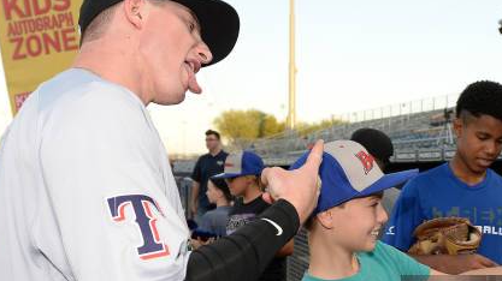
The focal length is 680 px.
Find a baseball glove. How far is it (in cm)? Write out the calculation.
Position in the image: (446, 237)
Endpoints: (415, 239), (479, 233)
Apparent size = √((479 − 415)² + (239 − 233)²) = 64 px
Real size ≈ 15.0 cm
Depth = focal length × real size ÷ apparent size = 680 × 15.0 ÷ 64 = 159.4 cm
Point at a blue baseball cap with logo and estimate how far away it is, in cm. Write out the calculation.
Position in the image: (350, 174)
Endpoints: (289, 168), (414, 175)
Apparent size = √((414 − 289)² + (175 − 168)²) = 125 px
Real size ≈ 24.3 cm
Depth = focal length × real size ÷ apparent size = 680 × 24.3 ÷ 125 = 132.2 cm
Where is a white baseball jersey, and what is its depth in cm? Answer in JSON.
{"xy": [75, 277], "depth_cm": 95.1}
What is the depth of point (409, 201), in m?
1.82
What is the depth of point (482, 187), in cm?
180.9
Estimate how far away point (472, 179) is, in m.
1.83
